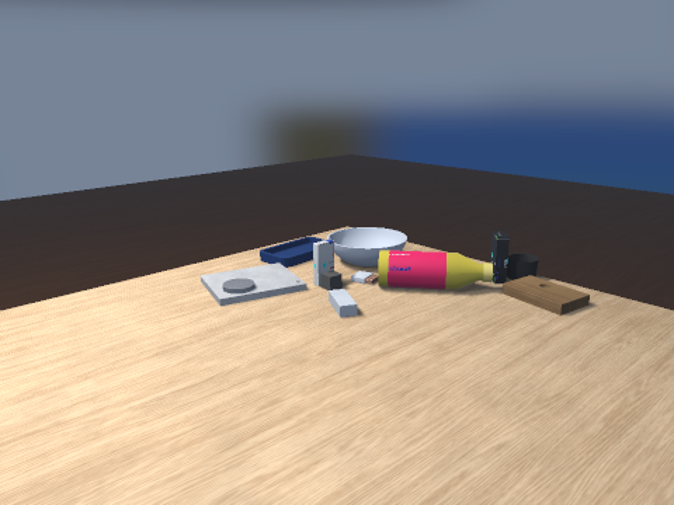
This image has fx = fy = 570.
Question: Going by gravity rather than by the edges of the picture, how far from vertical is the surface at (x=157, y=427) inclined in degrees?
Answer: about 90 degrees

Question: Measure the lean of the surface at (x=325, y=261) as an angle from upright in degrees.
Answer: about 0 degrees

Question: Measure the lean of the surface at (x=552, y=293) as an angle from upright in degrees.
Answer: about 86 degrees

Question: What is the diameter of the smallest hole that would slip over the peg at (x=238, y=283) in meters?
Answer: about 0.049 meters

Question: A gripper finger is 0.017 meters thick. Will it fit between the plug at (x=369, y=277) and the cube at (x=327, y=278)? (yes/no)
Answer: yes

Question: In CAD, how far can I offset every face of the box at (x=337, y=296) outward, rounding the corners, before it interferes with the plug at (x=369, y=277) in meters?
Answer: about 0.074 meters

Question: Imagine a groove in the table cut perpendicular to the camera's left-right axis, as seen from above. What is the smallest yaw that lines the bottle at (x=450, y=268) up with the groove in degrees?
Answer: about 81 degrees

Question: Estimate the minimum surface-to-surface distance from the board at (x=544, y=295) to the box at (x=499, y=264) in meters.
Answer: about 0.024 meters

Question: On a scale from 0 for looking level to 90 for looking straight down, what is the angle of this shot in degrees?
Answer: about 17 degrees

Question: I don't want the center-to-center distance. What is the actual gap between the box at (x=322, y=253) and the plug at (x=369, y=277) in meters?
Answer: about 0.027 meters

